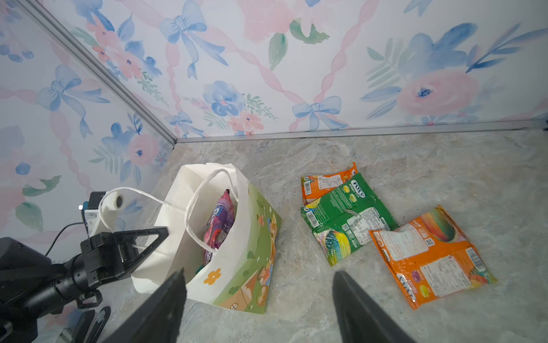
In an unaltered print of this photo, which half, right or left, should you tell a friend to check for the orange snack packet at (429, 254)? Right
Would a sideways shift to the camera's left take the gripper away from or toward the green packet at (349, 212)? Away from
